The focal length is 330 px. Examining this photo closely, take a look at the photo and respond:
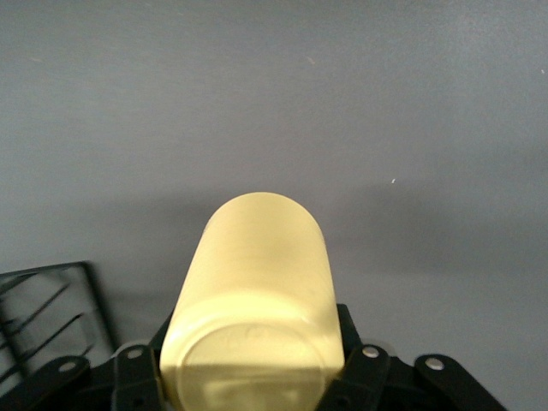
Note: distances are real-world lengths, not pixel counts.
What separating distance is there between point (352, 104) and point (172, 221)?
0.661 feet

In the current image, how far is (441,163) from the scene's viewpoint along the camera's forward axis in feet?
0.93

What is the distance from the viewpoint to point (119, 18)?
0.28 metres

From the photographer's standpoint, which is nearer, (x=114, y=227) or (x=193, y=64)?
(x=193, y=64)

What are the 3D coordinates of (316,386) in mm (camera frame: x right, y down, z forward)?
(13, 59, 109)

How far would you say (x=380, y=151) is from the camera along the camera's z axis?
28.8cm

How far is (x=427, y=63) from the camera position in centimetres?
26.5

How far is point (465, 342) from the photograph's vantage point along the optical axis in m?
0.33

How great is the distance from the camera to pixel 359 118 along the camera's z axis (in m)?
0.28

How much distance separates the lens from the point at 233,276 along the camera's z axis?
11.1 centimetres

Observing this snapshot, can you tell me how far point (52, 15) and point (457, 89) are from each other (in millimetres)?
351

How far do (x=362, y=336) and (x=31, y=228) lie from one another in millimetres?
367

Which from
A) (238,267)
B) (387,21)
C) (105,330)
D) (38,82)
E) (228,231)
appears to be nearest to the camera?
(238,267)

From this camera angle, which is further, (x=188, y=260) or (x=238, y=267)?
(x=188, y=260)

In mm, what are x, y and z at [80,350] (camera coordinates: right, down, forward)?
(-231, 170, 386)

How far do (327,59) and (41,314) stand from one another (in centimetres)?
41.1

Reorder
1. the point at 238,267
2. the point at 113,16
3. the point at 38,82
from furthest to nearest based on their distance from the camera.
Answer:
the point at 38,82
the point at 113,16
the point at 238,267

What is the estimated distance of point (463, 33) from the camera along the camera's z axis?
0.26 m

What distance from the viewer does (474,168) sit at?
0.927 ft

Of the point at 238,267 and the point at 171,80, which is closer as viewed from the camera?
the point at 238,267

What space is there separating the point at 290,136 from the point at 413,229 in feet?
0.46

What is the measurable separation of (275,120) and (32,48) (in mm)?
230

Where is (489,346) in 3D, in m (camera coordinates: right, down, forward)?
(0.213, 0.139, 0.327)
